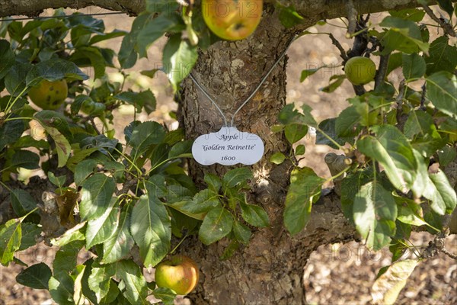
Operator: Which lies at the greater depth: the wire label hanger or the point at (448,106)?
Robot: wire label hanger
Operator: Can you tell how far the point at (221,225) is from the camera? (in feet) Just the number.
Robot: 4.3
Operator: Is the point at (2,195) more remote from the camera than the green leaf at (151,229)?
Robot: Yes.
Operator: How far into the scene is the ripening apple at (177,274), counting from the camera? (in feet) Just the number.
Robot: 4.5
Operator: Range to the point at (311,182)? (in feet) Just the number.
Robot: 4.0
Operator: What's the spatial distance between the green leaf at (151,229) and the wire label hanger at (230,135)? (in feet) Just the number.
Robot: 0.6
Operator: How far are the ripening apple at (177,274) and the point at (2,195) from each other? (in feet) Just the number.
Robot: 1.2
